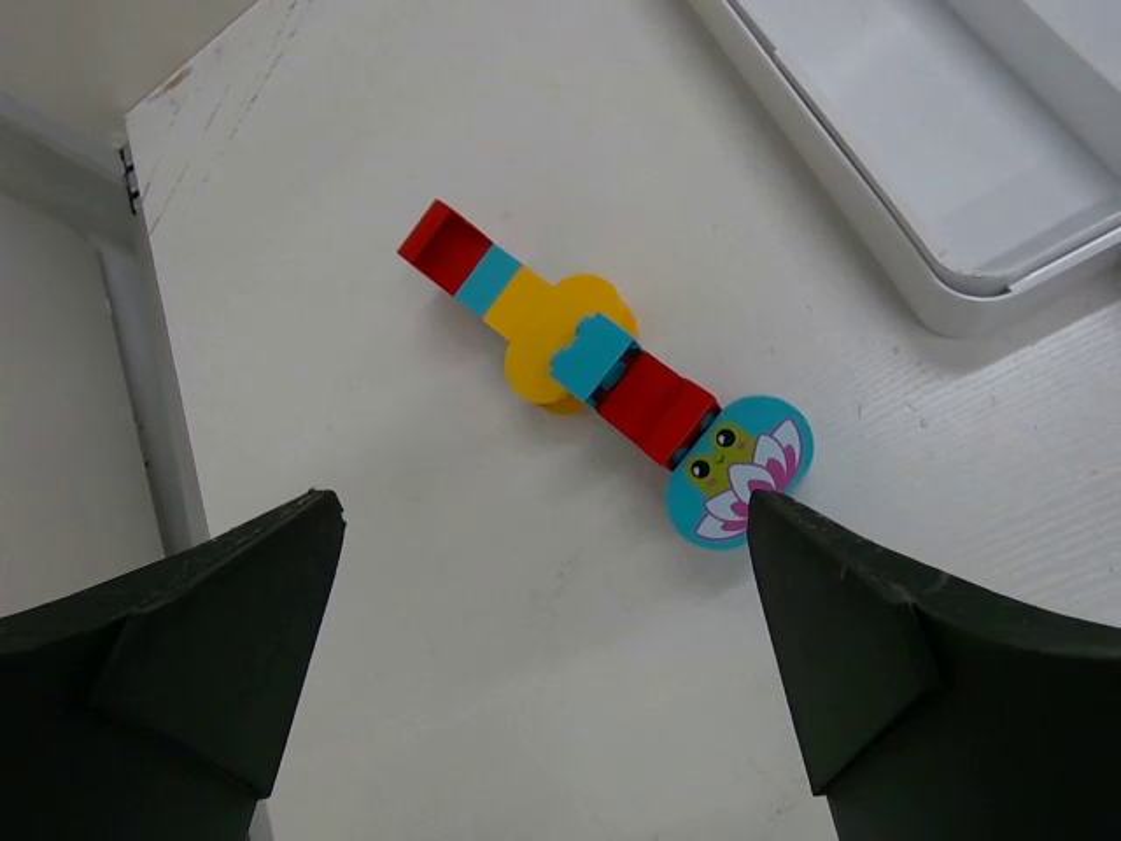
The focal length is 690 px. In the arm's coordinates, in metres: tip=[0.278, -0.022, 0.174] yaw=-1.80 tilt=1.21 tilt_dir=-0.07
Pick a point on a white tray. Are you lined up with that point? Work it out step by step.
White tray: at (971, 183)
Going straight down, the gripper lands at: (701, 567)
Error right in the picture ≈ 0.125 m
Error up in the picture ≈ 0.148 m
Picture right, in the arm's axes = (cos(yaw), sin(yaw)) = (cos(-1.80), sin(-1.80)) = (-0.227, -0.974)
Picture up, in the arm's axes = (-sin(yaw), cos(yaw)) = (0.974, -0.227)
Move = error right · picture right + error up · picture up = 0.125 · (-0.227, -0.974) + 0.148 · (0.974, -0.227) = (0.116, -0.155) m
Target = tip + move = (0.278, -0.022) + (0.116, -0.155) = (0.394, -0.177) m
Length of the move = √(0.116² + (-0.155)²) = 0.194 m
Lined up (within 0.02 m)? 0.194 ≥ 0.02, so no
